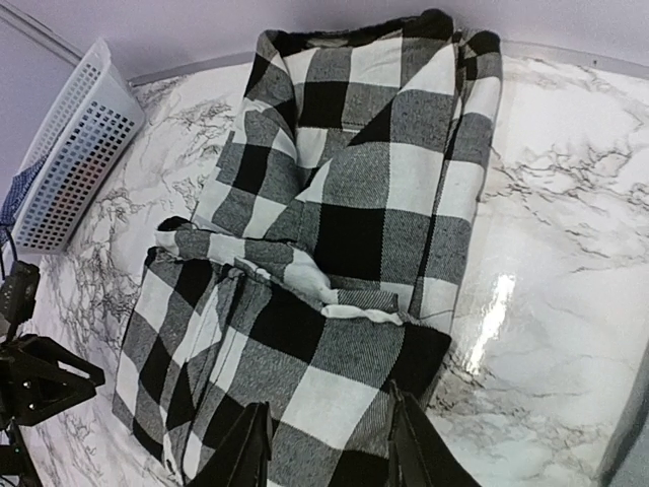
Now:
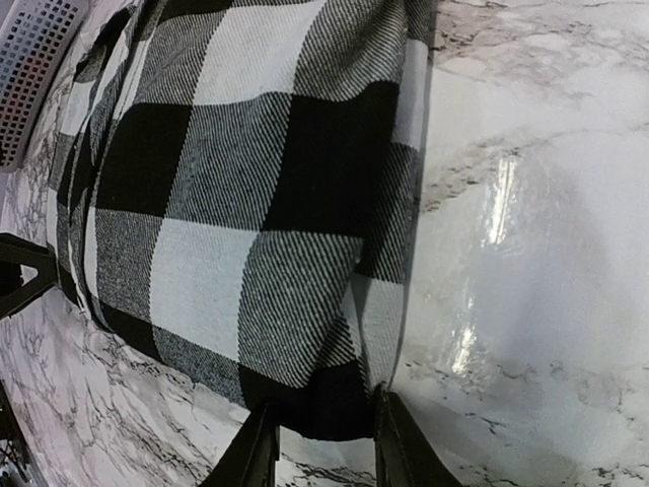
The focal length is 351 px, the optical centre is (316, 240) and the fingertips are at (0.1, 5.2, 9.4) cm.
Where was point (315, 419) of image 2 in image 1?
out of view
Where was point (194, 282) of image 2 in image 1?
out of view
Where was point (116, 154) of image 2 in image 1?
[219, 421]
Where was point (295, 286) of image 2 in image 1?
out of view
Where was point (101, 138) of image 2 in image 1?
[201, 392]
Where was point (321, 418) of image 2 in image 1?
out of view
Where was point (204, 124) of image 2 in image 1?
[287, 436]
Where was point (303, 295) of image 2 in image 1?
out of view
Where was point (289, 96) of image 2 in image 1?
[338, 449]
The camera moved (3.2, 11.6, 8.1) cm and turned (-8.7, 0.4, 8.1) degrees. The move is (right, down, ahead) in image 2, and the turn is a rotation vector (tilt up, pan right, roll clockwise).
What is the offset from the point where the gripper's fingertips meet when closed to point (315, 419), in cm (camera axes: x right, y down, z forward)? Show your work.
In image 1: out of view, so can't triangulate
Depth by eye ~ 9.0 cm
Right of the camera ~ 0.0 cm
Down from the camera ~ 5.0 cm
From the fingertips = (right, down, depth) - fingertips = (0.0, 5.0, 9.0) - (0.1, 5.2, 9.4) = (-0.1, -0.2, -0.4) cm
Between the fingers? yes
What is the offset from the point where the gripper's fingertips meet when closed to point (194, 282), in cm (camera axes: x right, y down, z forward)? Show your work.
In image 1: out of view, so can't triangulate
Depth by eye ~ 9.6 cm
Right of the camera ~ -3.5 cm
Down from the camera ~ 1.2 cm
From the fingertips = (right, down, depth) - fingertips = (-3.5, 1.2, 9.6) - (0.1, 5.2, 9.4) = (-3.6, -4.0, 0.2) cm
Between the fingers? no
